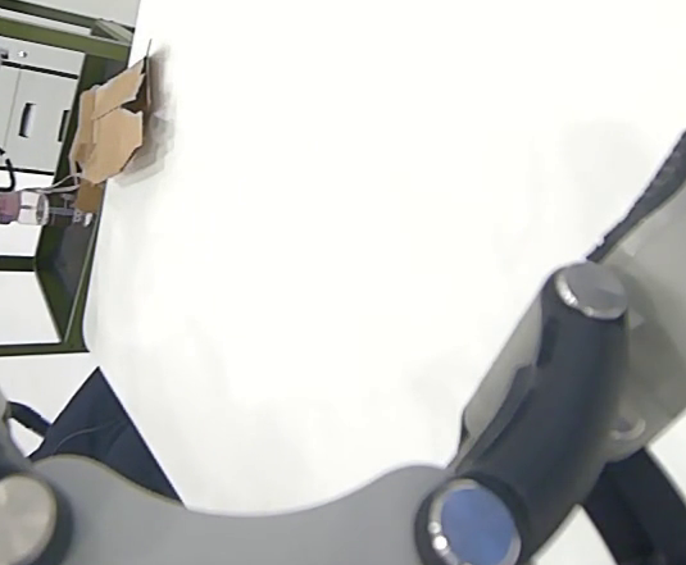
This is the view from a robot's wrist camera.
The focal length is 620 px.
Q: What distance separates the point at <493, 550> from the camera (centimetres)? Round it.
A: 7 cm
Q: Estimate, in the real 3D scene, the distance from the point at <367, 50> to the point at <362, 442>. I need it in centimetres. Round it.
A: 27 cm
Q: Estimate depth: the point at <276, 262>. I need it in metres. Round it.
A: 0.51 m
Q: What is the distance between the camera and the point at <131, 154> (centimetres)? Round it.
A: 66 cm
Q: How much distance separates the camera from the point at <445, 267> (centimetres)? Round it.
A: 39 cm
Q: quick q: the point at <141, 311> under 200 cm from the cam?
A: Yes
